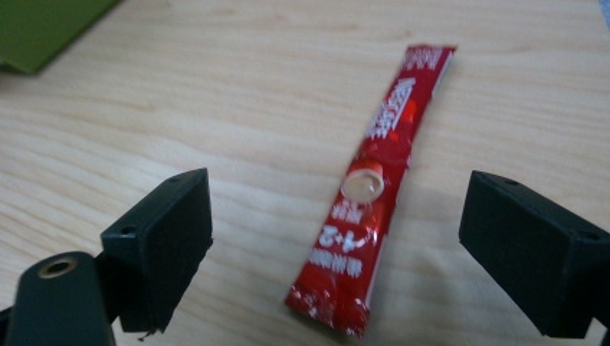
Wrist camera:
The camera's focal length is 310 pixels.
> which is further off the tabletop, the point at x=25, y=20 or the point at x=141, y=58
the point at x=25, y=20
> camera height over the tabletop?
11cm
